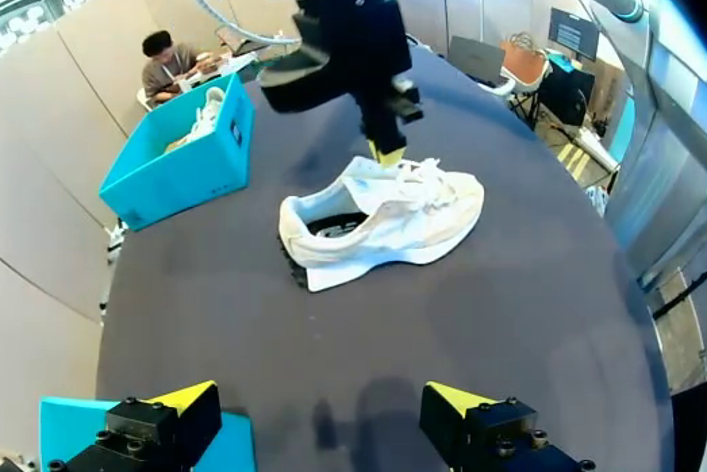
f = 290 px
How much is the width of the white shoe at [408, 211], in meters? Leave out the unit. 0.129
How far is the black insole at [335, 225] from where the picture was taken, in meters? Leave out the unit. 0.368
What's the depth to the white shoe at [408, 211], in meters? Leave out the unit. 0.301
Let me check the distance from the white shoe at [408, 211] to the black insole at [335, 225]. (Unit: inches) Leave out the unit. 4.1
